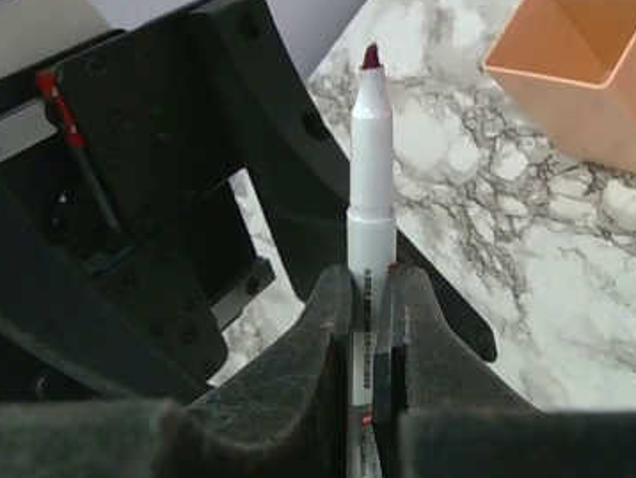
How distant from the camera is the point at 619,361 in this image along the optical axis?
32.9 cm

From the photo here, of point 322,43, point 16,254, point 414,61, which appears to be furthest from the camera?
point 322,43

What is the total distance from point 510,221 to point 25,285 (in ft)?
1.052

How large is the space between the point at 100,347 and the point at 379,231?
6.3cm

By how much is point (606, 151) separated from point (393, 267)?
26.9cm

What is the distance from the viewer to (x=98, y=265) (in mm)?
188

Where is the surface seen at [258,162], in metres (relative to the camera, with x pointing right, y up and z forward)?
(-0.016, 0.022, 0.202)

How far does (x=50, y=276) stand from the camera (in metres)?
0.152

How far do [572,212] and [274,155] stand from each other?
24.7 cm

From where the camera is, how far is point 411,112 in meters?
0.535

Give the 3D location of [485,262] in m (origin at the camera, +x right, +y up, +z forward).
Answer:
(0.102, -0.014, 0.416)

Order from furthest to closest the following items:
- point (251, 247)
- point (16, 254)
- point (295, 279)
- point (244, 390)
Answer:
point (251, 247) > point (295, 279) > point (16, 254) > point (244, 390)

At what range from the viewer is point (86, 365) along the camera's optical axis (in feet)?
0.490

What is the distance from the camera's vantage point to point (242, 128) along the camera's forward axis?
199 millimetres

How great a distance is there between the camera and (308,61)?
702 millimetres

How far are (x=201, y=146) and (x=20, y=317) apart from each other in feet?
0.240

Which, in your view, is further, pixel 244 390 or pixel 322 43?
pixel 322 43

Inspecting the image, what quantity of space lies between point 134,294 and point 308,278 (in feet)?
0.165

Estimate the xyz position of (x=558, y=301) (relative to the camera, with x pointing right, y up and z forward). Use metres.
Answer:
(0.130, -0.034, 0.368)

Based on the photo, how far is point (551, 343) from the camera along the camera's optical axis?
1.182 feet

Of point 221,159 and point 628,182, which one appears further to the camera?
point 628,182

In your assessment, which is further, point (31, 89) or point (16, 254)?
point (31, 89)

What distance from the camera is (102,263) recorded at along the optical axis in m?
0.188
